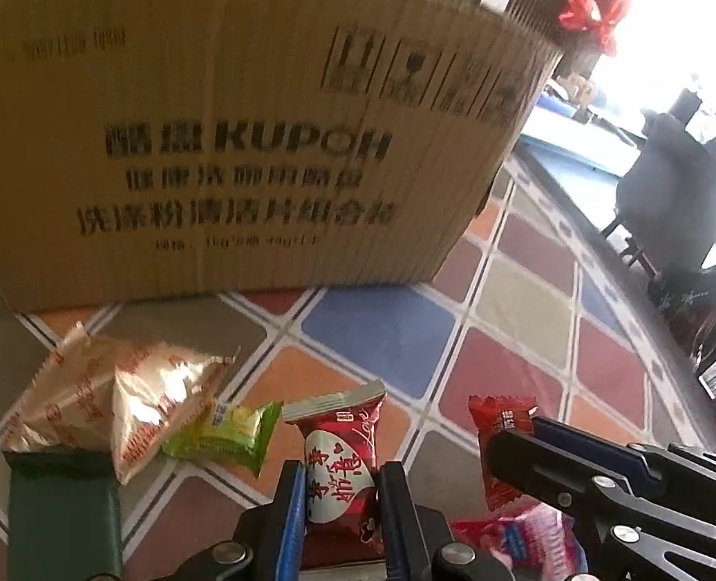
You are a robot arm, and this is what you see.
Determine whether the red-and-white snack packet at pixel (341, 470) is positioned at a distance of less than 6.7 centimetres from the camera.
No
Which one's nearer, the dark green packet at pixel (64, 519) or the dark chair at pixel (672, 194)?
I'd say the dark green packet.
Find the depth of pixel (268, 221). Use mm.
Pixel (268, 221) sits about 172 millimetres away.
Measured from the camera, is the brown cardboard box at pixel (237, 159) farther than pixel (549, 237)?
No
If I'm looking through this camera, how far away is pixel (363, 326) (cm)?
Approximately 21.3 centimetres.
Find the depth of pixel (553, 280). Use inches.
It's 11.6 inches away.
